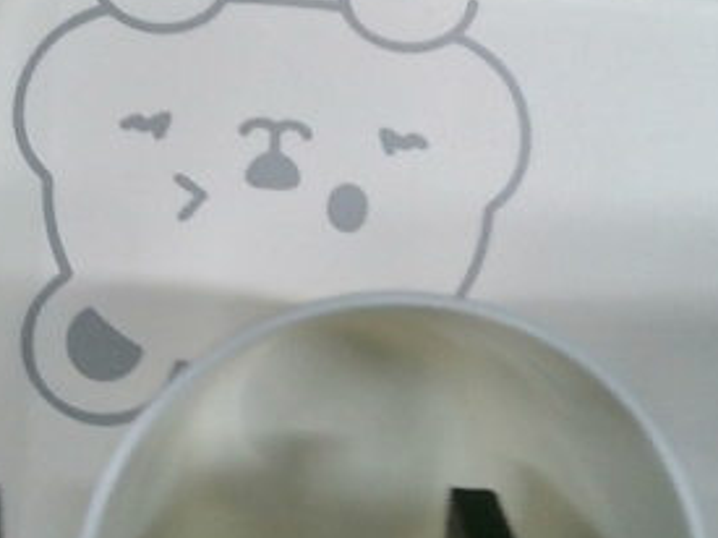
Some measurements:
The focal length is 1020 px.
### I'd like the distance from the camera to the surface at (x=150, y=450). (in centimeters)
15.6

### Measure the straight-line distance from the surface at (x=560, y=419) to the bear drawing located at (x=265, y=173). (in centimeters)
7.2

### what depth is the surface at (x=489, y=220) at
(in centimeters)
20.7

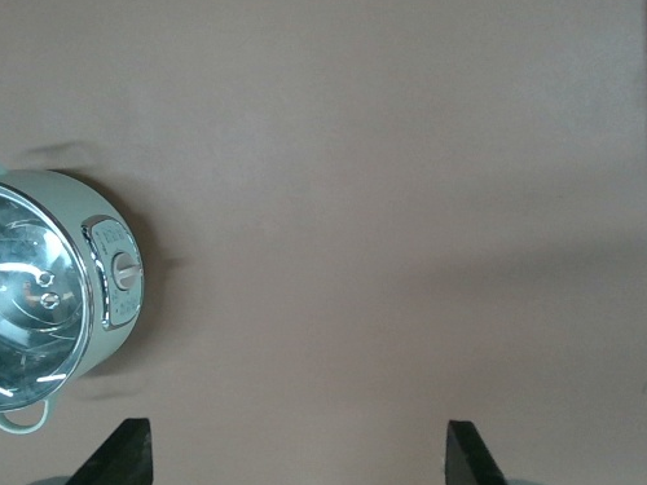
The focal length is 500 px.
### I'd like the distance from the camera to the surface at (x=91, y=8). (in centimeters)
57.8

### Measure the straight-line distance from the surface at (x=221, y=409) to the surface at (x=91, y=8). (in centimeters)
50.4

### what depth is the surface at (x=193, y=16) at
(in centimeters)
57.1

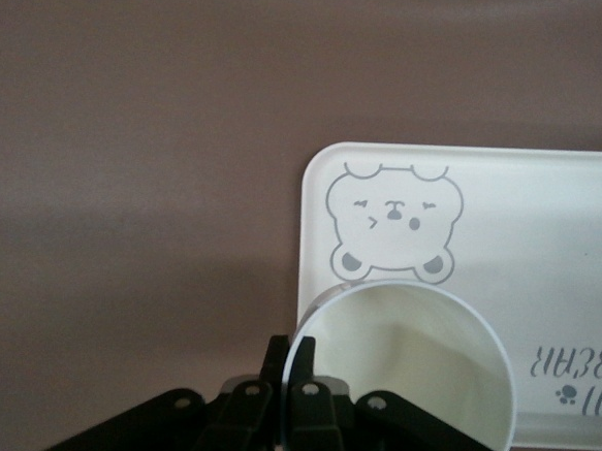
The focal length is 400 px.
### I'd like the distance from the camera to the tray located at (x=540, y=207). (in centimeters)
29.2

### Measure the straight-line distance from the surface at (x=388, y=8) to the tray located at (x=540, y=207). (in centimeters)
18.9

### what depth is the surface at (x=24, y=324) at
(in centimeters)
31.6

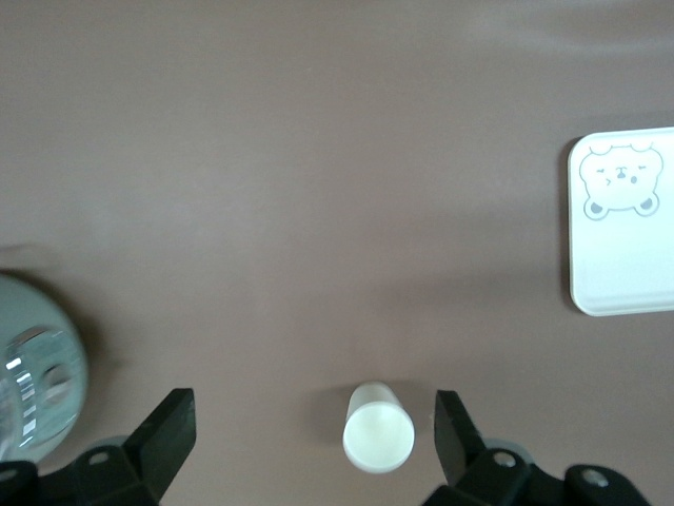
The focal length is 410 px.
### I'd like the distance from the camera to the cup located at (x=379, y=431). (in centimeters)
43.3

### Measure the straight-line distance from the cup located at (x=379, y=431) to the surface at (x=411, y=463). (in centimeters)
14.1

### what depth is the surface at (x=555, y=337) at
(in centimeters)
51.6

